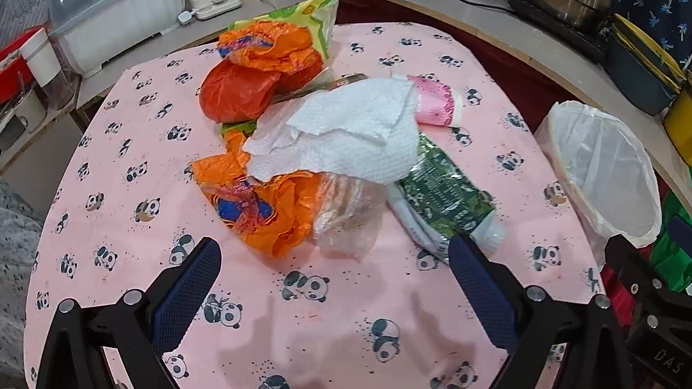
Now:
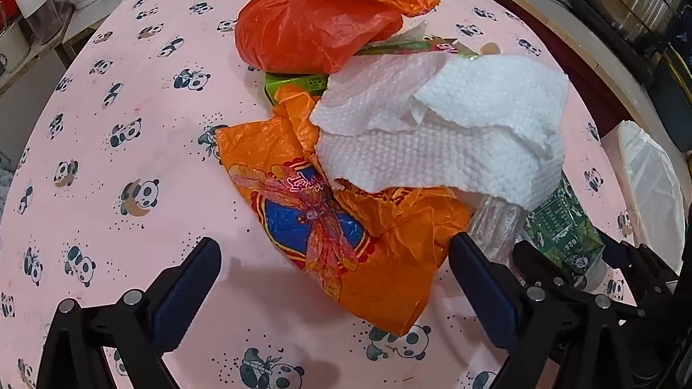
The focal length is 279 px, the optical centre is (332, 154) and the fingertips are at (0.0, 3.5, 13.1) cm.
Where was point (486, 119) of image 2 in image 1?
[330, 127]
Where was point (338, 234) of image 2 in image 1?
[257, 212]
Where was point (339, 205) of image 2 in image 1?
[259, 196]
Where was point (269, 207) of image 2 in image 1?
[220, 202]
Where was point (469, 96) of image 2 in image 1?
[323, 115]
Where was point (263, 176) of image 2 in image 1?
[219, 186]
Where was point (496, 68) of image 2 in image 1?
[346, 93]
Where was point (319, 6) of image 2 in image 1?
[236, 79]
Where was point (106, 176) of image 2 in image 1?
[125, 200]
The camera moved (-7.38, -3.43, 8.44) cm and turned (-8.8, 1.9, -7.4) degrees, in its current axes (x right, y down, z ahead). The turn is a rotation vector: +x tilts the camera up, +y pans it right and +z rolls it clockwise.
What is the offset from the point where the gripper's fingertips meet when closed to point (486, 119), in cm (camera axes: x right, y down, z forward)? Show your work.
In image 1: (330, 127)
Lens distortion: too large to triangulate
Depth ≈ 11.3 cm
Right of the camera ≈ 7.1 cm
Down from the camera ≈ -1.6 cm
Offset = (right, down, depth) − fingertips = (7.1, -1.6, 11.3) − (0.0, 3.5, 13.1) = (7.1, -5.1, -1.8) cm
Is that point where the fingertips would close? no
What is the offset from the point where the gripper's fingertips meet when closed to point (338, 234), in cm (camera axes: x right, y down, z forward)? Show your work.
In image 1: (257, 212)
Lens distortion: small
Corrected for the turn = (257, 212) rotated by (8.8, -1.9, 7.4) degrees = (244, 158)
Disparity in x = 244 − 338 = -94 px
Pixels from centre = 244 − 332 = -88 px
Depth = (focal length × move right − pixels from centre × move ahead) ÷ disparity = (279 × (-7.38) − (-88) × 8.44) ÷ (-94) = (-2059.02 − (-742.72)) ÷ (-94) = -1316.3 ÷ (-94) = 14.0 cm
Right of the camera = (x − centre x) × depth ÷ focal length = (338 − 332) × 14.0 ÷ 279 = 0.3 cm
Down from the camera = (y − centre y) × depth ÷ focal length = (234 − 154) × 14.0 ÷ 279 = 4.0 cm
Offset = (right, down, depth) − fingertips = (0.3, 4.0, 14.0) − (0.0, 3.5, 13.1) = (0.3, 0.5, 0.9) cm
Is that point where the fingertips would close? maybe
